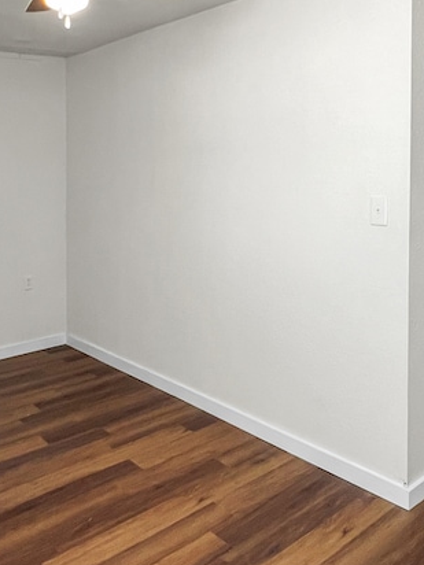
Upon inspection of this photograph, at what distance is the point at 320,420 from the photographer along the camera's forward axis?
3182 millimetres

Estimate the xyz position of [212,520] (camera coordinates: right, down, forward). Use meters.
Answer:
(0.01, 1.06, 2.77)

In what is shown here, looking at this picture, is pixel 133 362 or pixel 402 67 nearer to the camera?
pixel 402 67

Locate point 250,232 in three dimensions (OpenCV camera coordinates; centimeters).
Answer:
(23, -30, 351)

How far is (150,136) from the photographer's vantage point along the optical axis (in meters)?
4.27

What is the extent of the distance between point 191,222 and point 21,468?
176 cm

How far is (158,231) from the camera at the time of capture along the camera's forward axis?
4282 millimetres

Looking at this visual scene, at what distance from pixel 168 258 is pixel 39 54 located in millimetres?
2252

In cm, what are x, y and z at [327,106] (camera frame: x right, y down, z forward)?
(58, -89, 293)

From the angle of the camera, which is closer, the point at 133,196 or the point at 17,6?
the point at 17,6

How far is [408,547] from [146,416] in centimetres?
193

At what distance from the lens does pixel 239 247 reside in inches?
142

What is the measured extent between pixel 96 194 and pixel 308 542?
10.9 feet

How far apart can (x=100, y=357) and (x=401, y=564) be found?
127 inches

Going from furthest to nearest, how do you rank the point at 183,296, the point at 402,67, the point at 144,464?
the point at 183,296 → the point at 144,464 → the point at 402,67

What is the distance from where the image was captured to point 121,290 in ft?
15.7

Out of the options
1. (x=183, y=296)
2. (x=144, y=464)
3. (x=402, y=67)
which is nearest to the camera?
(x=402, y=67)

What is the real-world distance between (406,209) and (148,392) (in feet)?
8.06

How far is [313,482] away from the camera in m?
3.05

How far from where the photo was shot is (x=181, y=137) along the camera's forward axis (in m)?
3.97

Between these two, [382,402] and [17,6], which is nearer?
[382,402]

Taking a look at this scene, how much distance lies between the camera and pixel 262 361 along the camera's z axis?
11.5ft

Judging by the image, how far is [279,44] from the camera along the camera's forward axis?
125 inches
